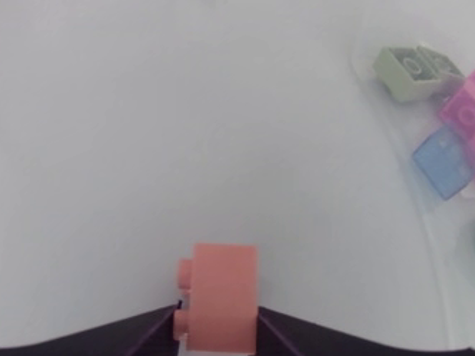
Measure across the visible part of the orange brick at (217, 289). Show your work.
True size ≈ 3.2 cm
Edges: (213, 352), (221, 243)
Size in pixels = √((221 − 213)² + (352 − 243)²) = 109 px
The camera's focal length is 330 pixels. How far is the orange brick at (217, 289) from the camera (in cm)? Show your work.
Depth = focal length × true size / size in pixels = 330 × 3.2 / 109 = 9.7 cm
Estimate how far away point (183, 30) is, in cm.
17.8
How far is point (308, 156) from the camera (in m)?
0.148
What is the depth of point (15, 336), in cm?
10.5
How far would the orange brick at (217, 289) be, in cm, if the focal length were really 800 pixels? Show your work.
Depth = focal length × true size / size in pixels = 800 × 3.2 / 109 = 23.5 cm
